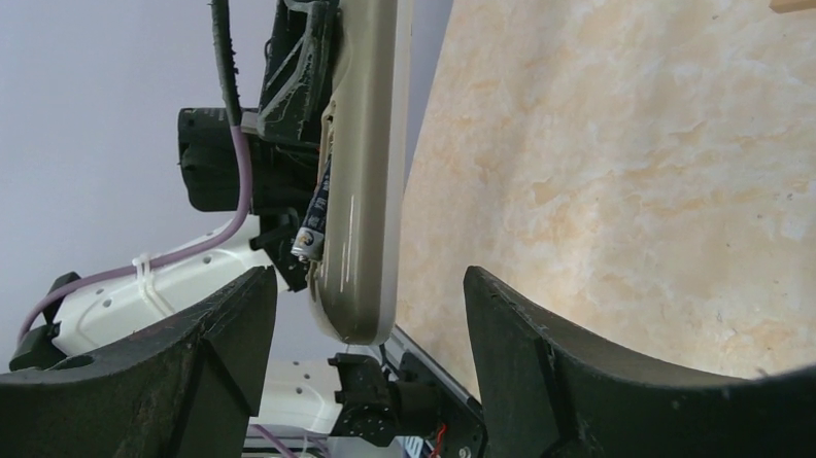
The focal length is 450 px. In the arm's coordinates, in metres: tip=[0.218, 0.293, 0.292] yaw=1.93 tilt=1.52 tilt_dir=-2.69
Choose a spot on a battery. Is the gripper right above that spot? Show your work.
Battery: at (308, 226)
Where the gripper would land: (367, 275)
Error right in the image ≈ 0.001 m
Error up in the image ≈ 0.011 m
Image right, in the arm's axes = (cos(yaw), sin(yaw)) = (cos(1.93), sin(1.93)) = (-0.352, 0.936)
Image up, in the arm's axes = (-sin(yaw), cos(yaw)) = (-0.936, -0.352)
Move = error right * image right + error up * image up = 0.001 * (-0.352, 0.936) + 0.011 * (-0.936, -0.352) = (-0.011, -0.003) m
Target = tip + move = (0.218, 0.293) + (-0.011, -0.003) = (0.207, 0.290) m
Length of the move = sqrt((-0.011)^2 + (-0.003)^2) = 0.011 m
Lined up (within 0.02 m)? 0.011 < 0.02, so yes
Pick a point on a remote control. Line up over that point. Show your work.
Remote control: at (373, 118)
Where the gripper would land: (367, 275)
Error right in the image ≈ 0.038 m
Error up in the image ≈ 0.030 m
Image right, in the arm's axes = (cos(yaw), sin(yaw)) = (cos(1.93), sin(1.93)) = (-0.352, 0.936)
Image up, in the arm's axes = (-sin(yaw), cos(yaw)) = (-0.936, -0.352)
Move = error right * image right + error up * image up = 0.038 * (-0.352, 0.936) + 0.030 * (-0.936, -0.352) = (-0.041, 0.025) m
Target = tip + move = (0.218, 0.293) + (-0.041, 0.025) = (0.177, 0.318) m
Length of the move = sqrt((-0.041)^2 + 0.025^2) = 0.048 m
Lined up before the move (within 0.02 m)? 0.048 >= 0.02, so no
